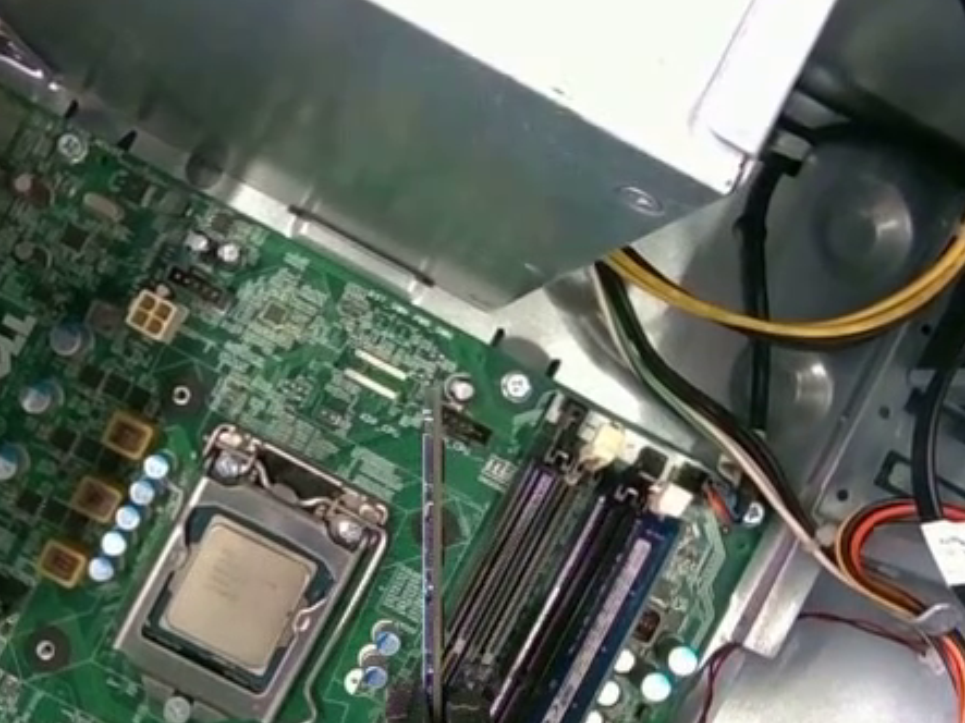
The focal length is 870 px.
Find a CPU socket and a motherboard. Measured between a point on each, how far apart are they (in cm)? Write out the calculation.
CPU socket: pixel (251, 576), depth ≈ 22.1 cm
Motherboard: pixel (107, 576), depth ≈ 21.7 cm
Gap across the image ≈ 3.6 cm
Depth gap = 22.1 - 21.7 = 0.4 cm
Straight-line distance = √(gap across the image² + depth gap²) = √(3.6² + 0.4²) = 3.6 cm
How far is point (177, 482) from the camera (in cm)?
22.4
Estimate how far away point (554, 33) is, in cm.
8.8
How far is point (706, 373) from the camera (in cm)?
24.3
